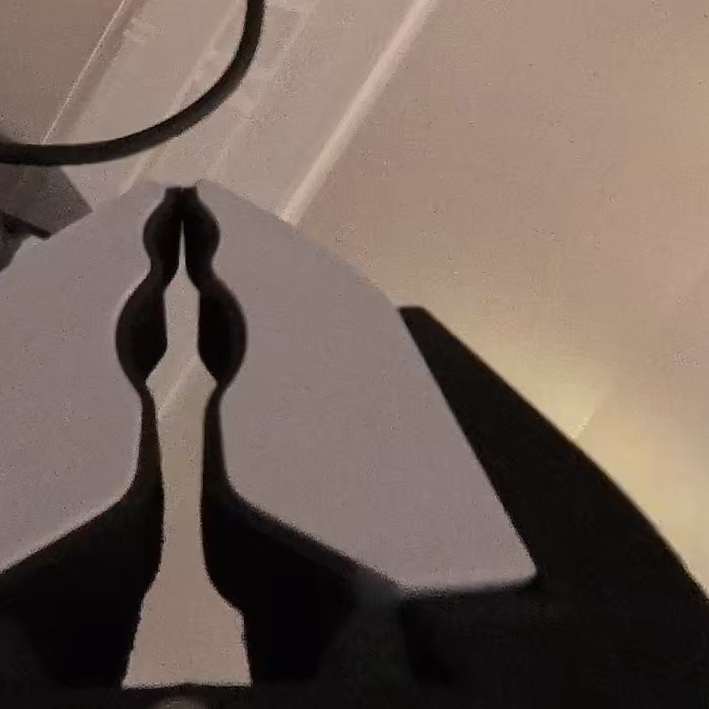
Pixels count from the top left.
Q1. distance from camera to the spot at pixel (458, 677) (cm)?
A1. 6.6 cm.

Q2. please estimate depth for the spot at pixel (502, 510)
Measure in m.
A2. 0.079 m.

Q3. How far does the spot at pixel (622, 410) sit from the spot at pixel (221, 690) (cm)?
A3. 44.2 cm.

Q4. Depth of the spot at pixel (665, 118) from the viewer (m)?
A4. 0.329 m.

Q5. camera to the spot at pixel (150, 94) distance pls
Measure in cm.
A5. 18.5 cm.

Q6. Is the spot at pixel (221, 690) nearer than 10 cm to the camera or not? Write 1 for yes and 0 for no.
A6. 1

